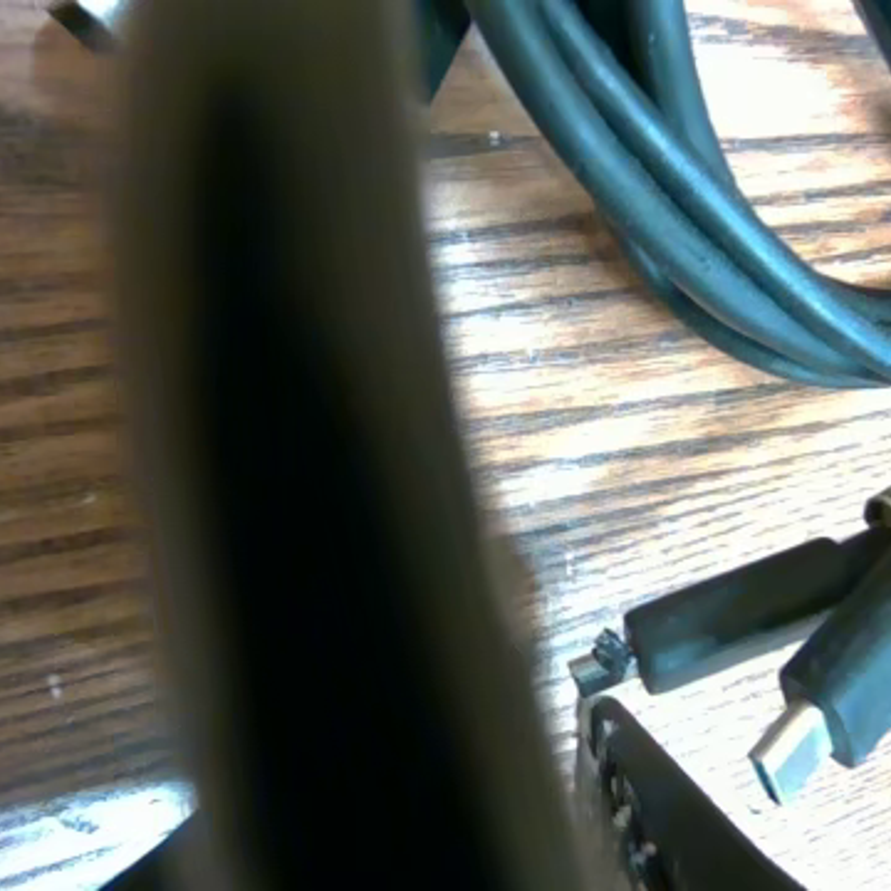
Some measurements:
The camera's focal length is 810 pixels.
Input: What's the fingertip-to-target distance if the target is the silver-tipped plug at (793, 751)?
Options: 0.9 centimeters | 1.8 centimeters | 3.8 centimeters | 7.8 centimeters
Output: 3.8 centimeters
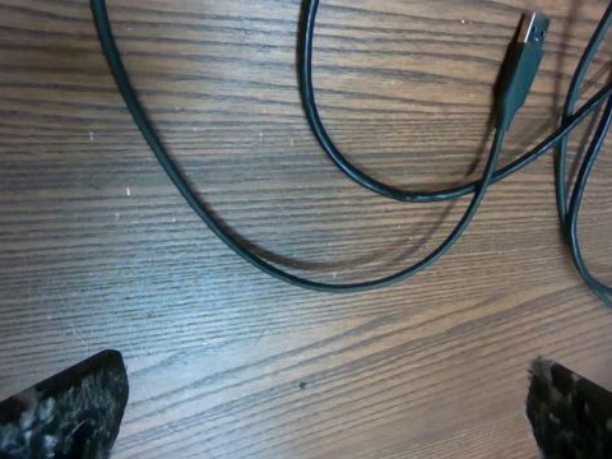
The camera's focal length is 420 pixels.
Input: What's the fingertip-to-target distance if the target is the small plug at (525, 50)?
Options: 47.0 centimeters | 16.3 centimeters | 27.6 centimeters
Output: 16.3 centimeters
